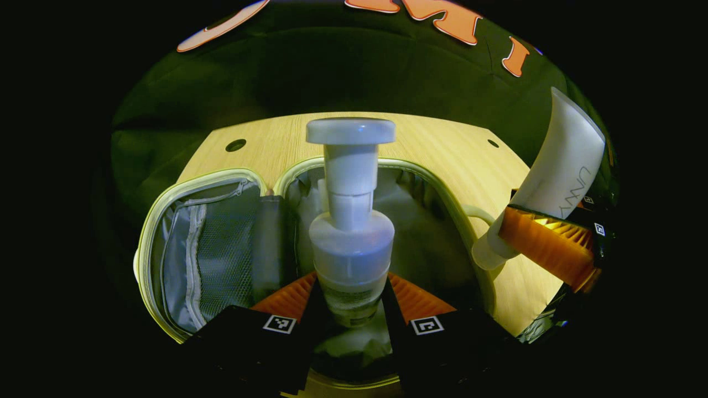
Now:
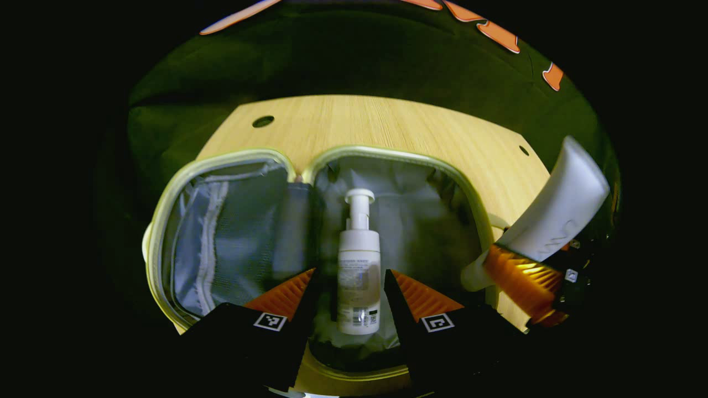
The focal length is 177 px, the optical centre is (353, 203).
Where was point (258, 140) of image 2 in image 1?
[231, 161]
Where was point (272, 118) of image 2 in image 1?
[244, 141]
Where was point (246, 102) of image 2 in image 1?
[219, 127]
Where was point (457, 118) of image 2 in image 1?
[421, 122]
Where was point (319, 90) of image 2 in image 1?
[286, 110]
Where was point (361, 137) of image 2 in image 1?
hidden
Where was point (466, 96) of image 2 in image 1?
[427, 99]
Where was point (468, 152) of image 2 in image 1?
[436, 152]
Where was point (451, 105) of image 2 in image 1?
[414, 111]
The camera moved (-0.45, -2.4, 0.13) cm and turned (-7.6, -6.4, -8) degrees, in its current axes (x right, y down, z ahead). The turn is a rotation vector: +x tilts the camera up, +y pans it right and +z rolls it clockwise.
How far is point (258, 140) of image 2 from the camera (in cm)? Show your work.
Match in image 1: (231, 161)
Lens distortion: too large to triangulate
Depth ~ 31.2 cm
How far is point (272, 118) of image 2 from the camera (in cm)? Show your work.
Match in image 1: (244, 141)
Lens distortion: too large to triangulate
Depth ~ 35.2 cm
